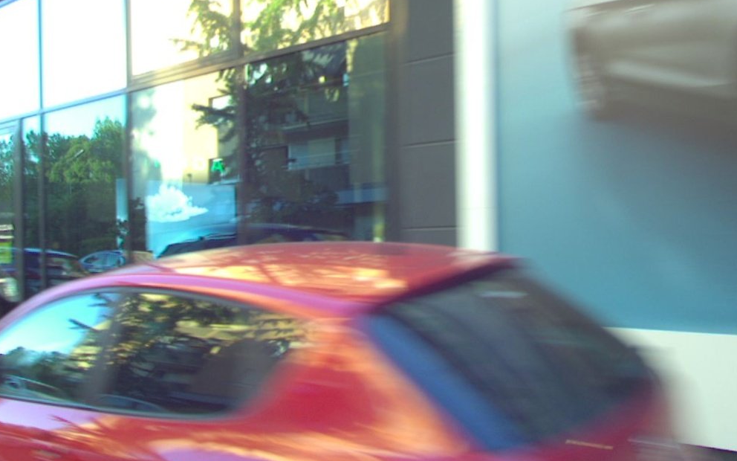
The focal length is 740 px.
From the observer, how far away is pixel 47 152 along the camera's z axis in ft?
29.4

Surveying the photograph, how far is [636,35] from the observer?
15.6 ft

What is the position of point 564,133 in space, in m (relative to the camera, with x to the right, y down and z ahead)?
(1.23, -0.60, 5.00)

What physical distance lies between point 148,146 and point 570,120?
35592 millimetres

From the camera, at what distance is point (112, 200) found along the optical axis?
30723 millimetres

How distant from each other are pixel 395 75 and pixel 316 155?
2331cm

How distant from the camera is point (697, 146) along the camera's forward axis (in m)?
4.58

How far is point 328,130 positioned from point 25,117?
65.9 feet

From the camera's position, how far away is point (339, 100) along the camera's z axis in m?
26.7

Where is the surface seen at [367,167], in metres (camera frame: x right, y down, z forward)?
(-0.13, -1.97, 24.19)

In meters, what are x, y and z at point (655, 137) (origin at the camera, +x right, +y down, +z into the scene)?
(1.69, -0.54, 4.72)

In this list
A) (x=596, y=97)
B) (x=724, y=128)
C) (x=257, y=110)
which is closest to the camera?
(x=724, y=128)

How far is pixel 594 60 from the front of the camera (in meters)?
4.91

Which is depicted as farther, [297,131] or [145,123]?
[145,123]

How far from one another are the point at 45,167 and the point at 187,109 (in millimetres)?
26948

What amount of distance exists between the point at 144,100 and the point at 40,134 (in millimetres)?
30995

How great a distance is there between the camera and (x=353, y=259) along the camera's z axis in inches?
89.7

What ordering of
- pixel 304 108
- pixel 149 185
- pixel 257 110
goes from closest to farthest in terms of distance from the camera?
pixel 257 110 < pixel 304 108 < pixel 149 185

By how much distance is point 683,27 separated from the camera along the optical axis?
463 centimetres

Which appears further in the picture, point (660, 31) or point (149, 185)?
point (149, 185)

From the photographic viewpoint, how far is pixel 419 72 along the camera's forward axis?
18.9 ft

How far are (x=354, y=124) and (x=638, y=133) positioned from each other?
1999 centimetres

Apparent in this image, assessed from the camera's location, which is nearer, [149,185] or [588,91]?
[588,91]
